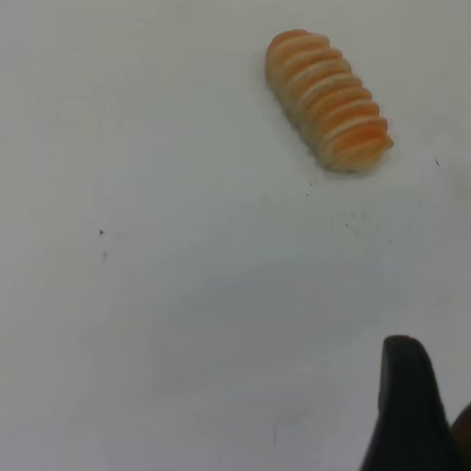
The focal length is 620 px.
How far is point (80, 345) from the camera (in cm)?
44.7
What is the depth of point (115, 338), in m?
0.45
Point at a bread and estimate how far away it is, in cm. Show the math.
Location: (323, 98)
Opposite edges: (293, 124), (357, 77)
Span in the image = √((357 − 293)² + (124 − 77)²) = 79 px
Actual span ≈ 6.5 cm
Distance = focal length × actual span / span in the image = 620 × 6.5 / 79 = 51.0 cm
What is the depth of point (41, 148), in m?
0.53
